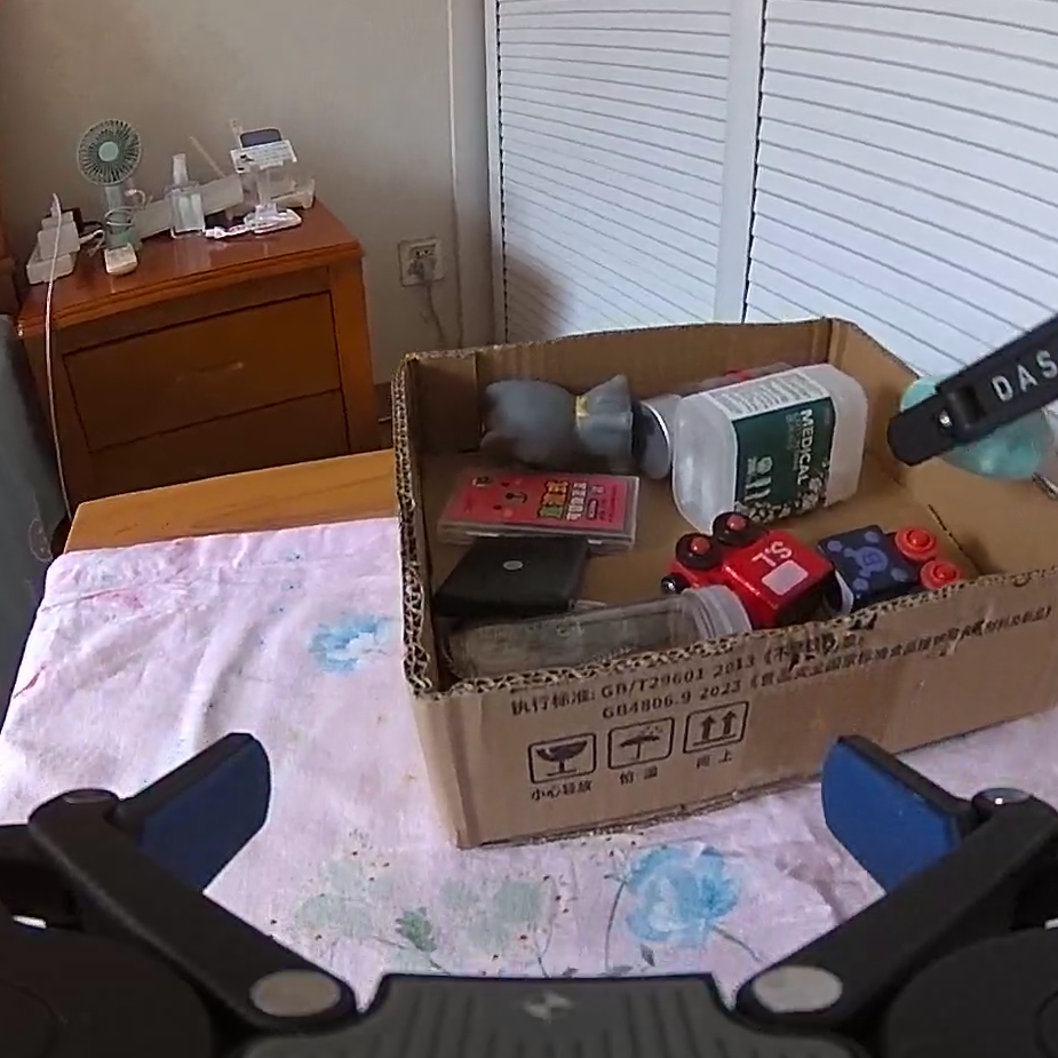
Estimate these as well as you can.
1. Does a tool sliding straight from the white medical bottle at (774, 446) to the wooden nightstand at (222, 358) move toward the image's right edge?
no
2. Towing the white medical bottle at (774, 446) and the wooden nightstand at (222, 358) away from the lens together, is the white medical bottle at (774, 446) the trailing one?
yes
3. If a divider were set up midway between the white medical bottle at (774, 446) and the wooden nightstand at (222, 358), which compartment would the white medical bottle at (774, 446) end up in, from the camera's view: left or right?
right
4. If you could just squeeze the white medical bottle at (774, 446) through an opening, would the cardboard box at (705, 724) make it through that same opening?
no
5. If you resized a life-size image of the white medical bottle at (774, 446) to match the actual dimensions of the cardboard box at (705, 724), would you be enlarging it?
yes
